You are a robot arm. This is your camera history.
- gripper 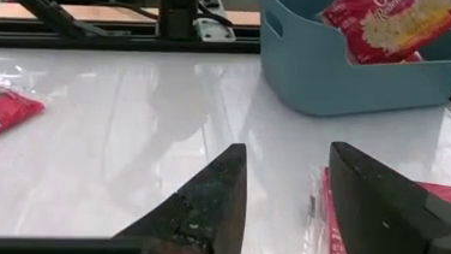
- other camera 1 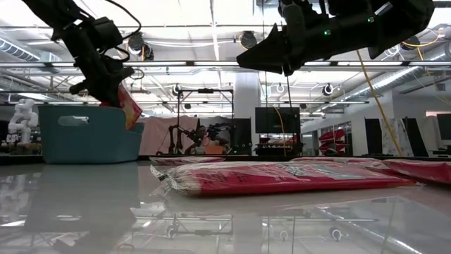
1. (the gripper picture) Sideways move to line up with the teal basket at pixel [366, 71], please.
I'd say 11 cm to the right.
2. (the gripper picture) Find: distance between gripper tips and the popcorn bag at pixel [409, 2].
Estimated at 38 cm.
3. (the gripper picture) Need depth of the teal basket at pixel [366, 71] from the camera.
The camera is 41 cm from the teal basket at pixel [366, 71].
